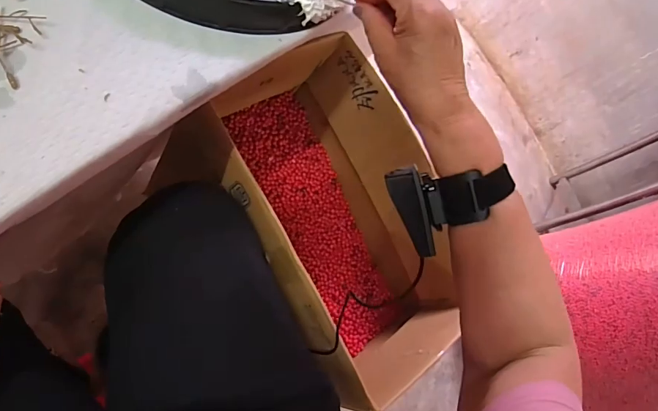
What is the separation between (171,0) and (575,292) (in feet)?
3.46

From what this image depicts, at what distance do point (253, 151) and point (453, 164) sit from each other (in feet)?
1.37

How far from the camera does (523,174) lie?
68.68 inches

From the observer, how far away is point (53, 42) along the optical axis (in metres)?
0.28

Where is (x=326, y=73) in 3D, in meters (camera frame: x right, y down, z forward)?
(0.004, -0.202, 0.684)

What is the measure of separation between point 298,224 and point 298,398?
357 millimetres

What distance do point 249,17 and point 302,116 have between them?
404 millimetres

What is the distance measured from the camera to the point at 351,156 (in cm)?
71.1

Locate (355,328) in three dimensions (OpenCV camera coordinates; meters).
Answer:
(0.051, 0.203, 0.748)

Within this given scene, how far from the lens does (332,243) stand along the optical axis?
0.78 metres

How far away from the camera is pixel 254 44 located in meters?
0.37

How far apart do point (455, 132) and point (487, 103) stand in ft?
5.33

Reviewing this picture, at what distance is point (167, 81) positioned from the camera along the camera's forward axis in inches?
12.54

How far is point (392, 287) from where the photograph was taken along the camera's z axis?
0.76 meters

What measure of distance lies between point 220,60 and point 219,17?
0.134 ft

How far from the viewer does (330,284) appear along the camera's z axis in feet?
2.49

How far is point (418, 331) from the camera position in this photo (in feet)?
2.10

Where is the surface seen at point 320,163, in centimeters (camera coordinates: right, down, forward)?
(-1.4, -7.0, 76.7)
